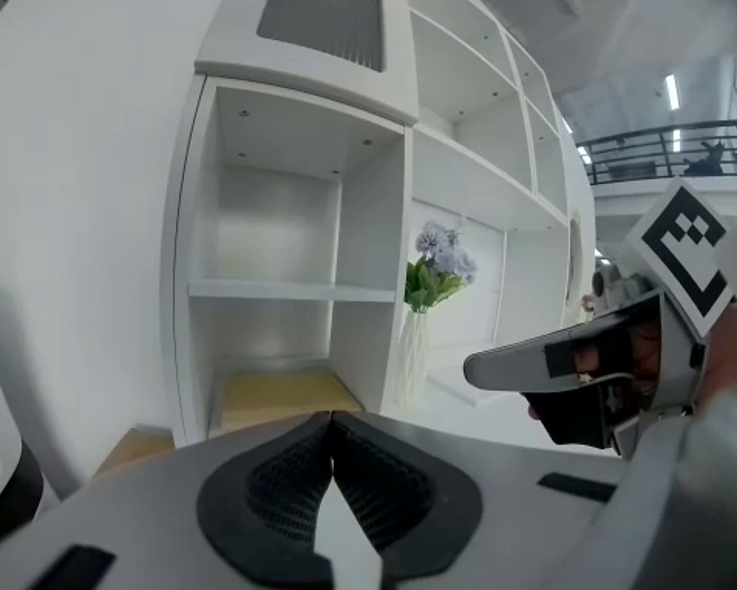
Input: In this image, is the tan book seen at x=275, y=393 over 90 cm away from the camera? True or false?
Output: false
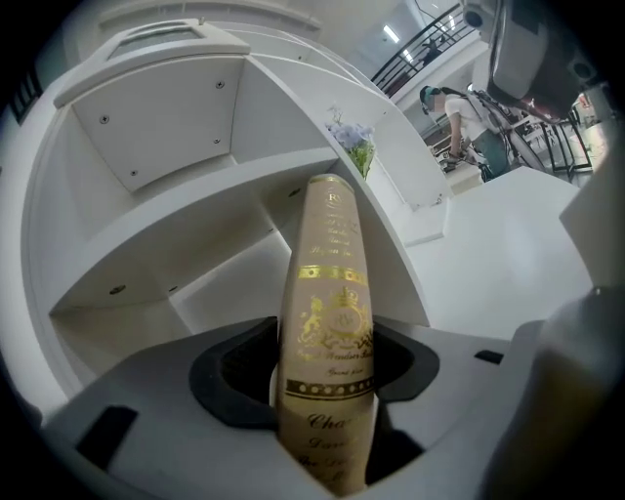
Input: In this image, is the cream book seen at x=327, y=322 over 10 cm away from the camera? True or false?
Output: false
